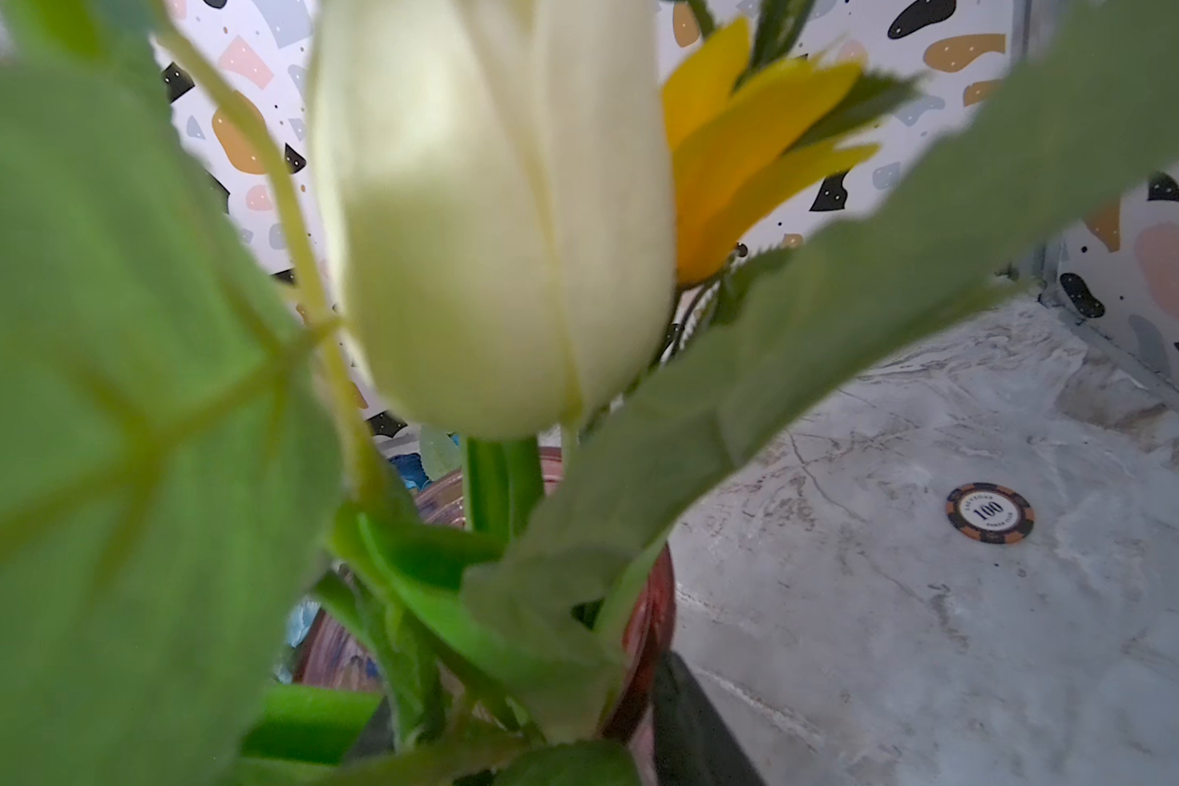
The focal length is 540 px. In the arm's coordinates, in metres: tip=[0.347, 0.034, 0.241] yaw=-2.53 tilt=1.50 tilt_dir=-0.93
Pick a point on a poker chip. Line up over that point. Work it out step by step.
Poker chip: pixel (991, 512)
Going straight down, the gripper lands at: (547, 681)
Offset right in the picture ≈ 0.191 m
Offset up in the picture ≈ 0.174 m
Picture right, in the arm's axes = (cos(yaw), sin(yaw)) = (cos(-2.53), sin(-2.53)) = (-0.819, -0.574)
Picture up, in the arm's axes = (-sin(yaw), cos(yaw)) = (0.574, -0.819)
Move = offset right × picture right + offset up × picture up = 0.191 × (-0.819, -0.574) + 0.174 × (0.574, -0.819) = (-0.057, -0.252) m
New position = tip + move = (0.347, 0.034) + (-0.057, -0.252) = (0.290, -0.218) m
Length of the move = √((-0.057)² + (-0.252)²) = 0.258 m
Lined up to begin with (within 0.02 m)? 0.258 ≥ 0.02, so no
